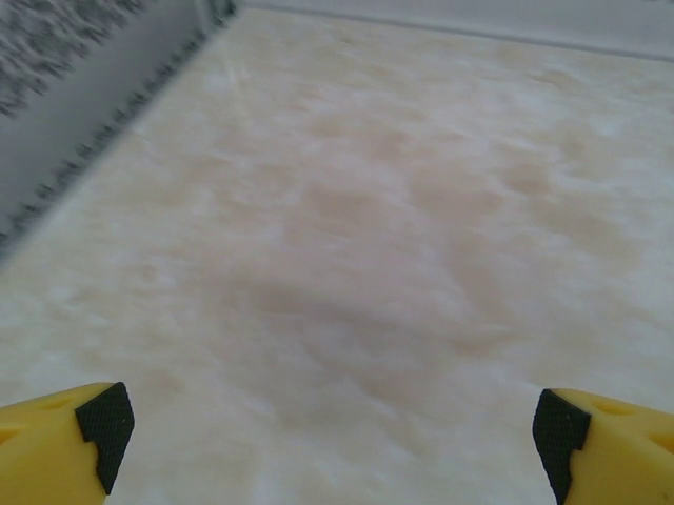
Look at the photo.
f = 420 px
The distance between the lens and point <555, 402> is 3.4 inches.
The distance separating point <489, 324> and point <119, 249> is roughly 10.5 inches.
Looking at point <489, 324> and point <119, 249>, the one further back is point <119, 249>.
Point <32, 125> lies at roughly 14.2 inches from the camera.
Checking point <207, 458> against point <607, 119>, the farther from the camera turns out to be point <607, 119>.
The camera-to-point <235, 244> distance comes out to 12.0 inches.
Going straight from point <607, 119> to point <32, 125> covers 19.9 inches.
